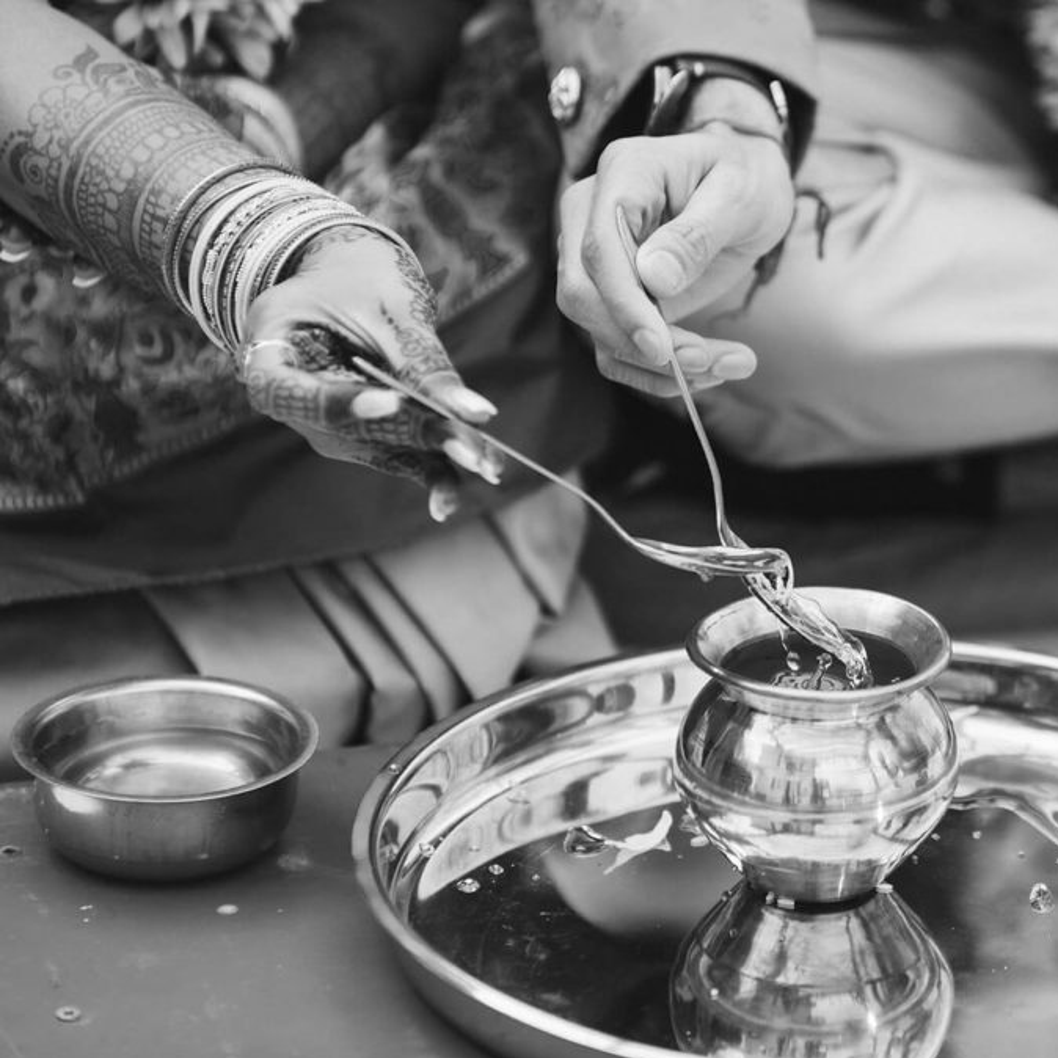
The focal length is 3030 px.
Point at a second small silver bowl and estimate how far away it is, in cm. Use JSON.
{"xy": [164, 774], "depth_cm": 110.1}
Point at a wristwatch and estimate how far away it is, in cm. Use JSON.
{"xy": [715, 68], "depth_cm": 124.6}
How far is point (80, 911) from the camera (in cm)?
102.8
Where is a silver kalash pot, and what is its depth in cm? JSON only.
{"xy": [818, 746], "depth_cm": 96.3}
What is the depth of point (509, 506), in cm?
136.3
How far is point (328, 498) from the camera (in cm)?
129.6
